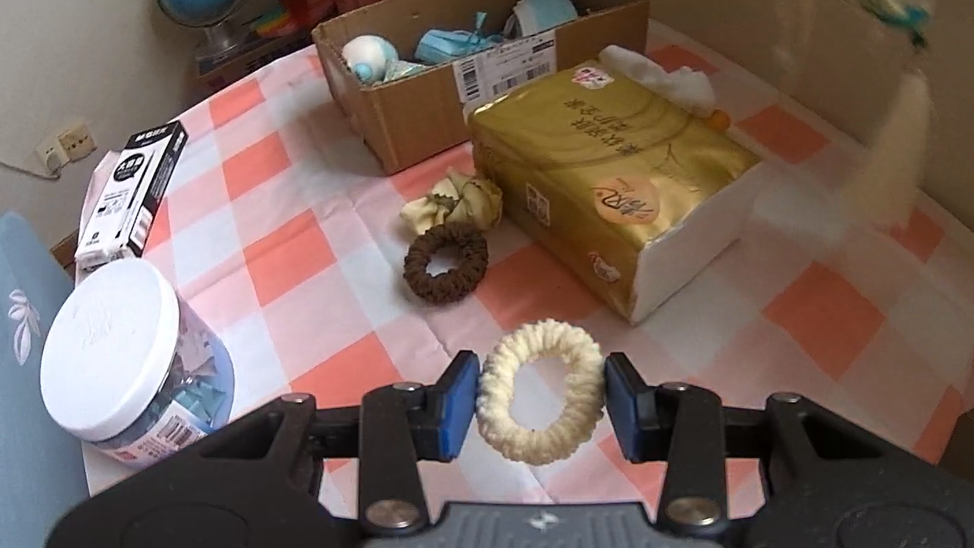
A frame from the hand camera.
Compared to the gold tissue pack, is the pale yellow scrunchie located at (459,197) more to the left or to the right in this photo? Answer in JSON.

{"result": "left"}

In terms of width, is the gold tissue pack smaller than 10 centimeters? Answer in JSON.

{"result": false}

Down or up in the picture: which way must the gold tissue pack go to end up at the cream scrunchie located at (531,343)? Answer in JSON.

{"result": "down"}

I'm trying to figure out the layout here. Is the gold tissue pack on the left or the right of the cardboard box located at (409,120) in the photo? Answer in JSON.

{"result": "right"}

